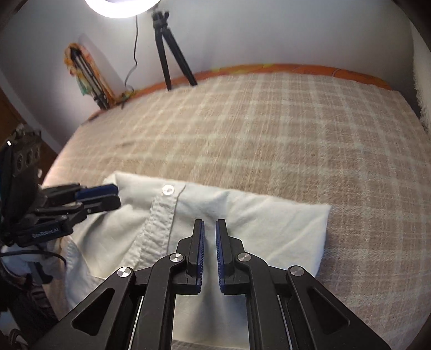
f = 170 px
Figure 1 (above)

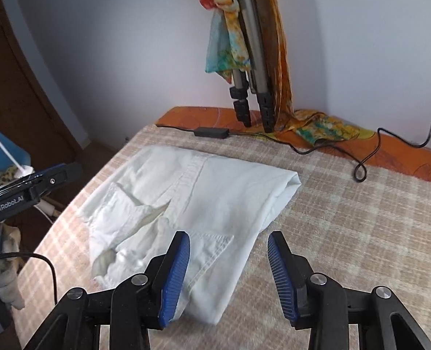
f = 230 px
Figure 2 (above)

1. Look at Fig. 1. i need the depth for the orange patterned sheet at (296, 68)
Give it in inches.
around 11.7 in
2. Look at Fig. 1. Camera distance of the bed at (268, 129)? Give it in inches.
around 7.8 in
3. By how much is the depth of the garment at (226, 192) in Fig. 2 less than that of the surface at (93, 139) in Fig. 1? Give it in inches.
4.6 in
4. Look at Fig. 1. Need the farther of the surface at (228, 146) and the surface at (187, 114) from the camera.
the surface at (187, 114)
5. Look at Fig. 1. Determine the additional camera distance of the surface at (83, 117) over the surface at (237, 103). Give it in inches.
around 18.8 in
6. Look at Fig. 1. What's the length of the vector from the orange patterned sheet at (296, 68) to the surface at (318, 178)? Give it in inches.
around 11.8 in
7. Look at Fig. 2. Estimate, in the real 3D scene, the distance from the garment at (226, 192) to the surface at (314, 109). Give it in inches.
around 8.6 in
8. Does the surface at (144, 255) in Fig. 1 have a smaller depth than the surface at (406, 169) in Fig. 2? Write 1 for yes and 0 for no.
1
